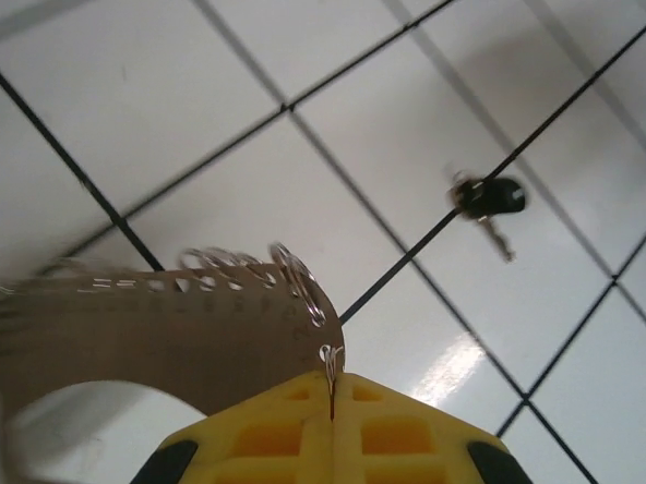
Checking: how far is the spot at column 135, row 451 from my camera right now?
6.9 in.
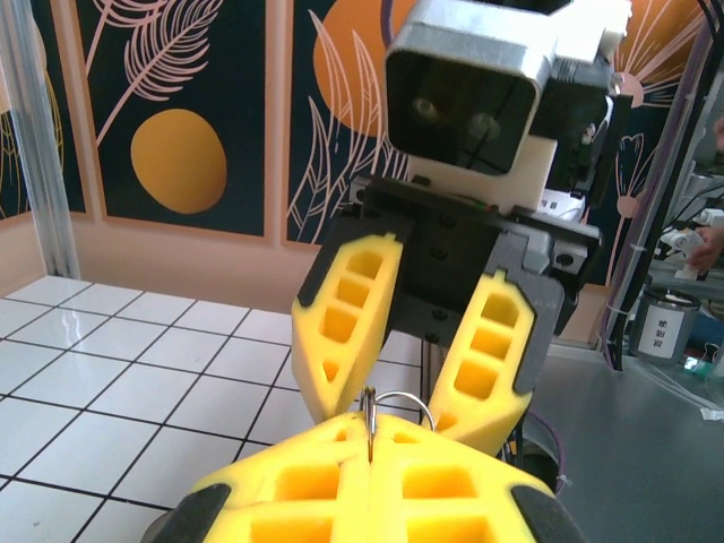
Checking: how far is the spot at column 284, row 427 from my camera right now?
21.0 in.
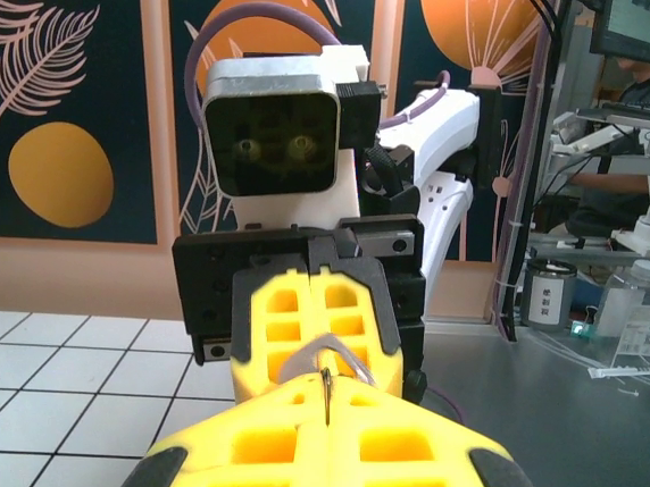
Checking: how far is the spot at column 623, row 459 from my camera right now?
20.7 in.
